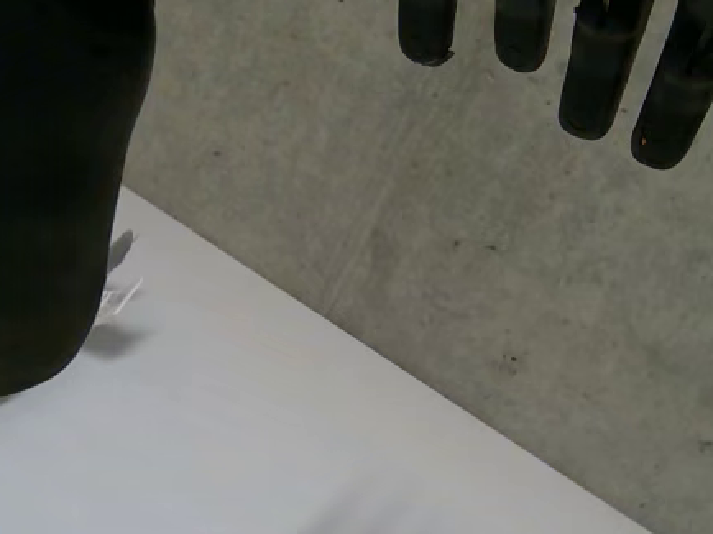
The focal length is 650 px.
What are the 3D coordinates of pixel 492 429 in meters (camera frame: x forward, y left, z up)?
(0.674, -0.144, -0.173)

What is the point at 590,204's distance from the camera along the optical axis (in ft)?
2.04

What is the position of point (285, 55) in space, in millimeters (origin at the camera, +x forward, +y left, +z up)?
(743, 79, 237)

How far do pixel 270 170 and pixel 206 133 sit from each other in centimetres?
9.8

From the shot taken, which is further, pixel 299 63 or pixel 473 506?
pixel 299 63

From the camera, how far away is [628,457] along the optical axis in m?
0.63

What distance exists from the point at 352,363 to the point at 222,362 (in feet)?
0.51

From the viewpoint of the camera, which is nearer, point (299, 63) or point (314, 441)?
point (314, 441)

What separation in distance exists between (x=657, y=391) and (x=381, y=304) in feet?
0.98

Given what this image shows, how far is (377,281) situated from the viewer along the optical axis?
0.72m

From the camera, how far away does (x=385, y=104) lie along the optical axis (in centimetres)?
69.9

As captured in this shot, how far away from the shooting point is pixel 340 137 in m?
0.72

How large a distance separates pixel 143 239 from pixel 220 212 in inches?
4.08

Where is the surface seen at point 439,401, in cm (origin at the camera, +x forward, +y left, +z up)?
(68.0, -8.9, -14.3)

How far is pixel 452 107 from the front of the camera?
669 millimetres

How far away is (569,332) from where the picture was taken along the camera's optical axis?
642 mm

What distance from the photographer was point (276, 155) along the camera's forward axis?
0.76m

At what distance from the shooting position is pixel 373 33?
27.44 inches

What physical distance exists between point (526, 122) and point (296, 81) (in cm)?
26.4

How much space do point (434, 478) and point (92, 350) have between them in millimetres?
296

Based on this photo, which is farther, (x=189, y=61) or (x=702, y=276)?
(x=189, y=61)
